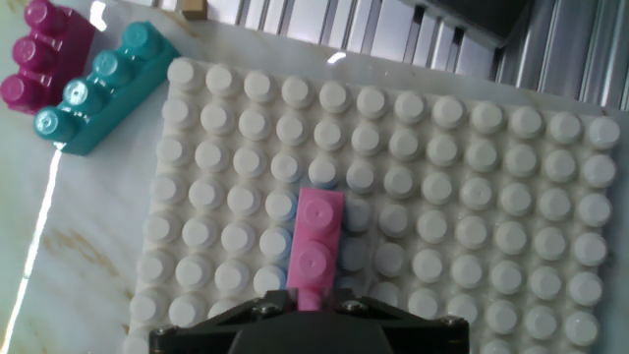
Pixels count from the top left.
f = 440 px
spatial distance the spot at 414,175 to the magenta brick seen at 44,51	32 centimeters
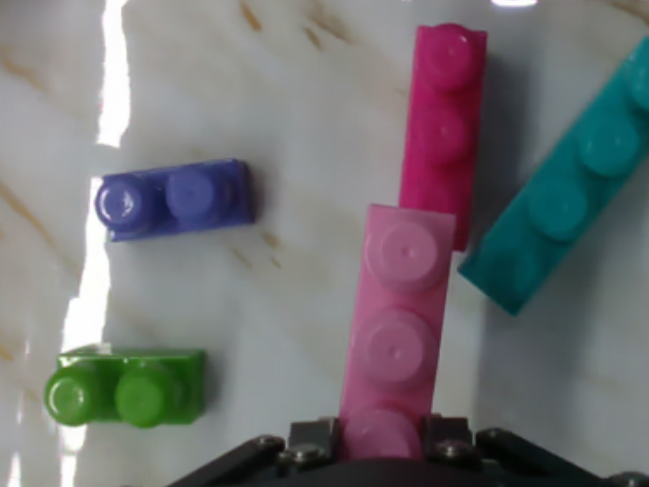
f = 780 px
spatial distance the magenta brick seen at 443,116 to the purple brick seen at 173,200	12 centimeters
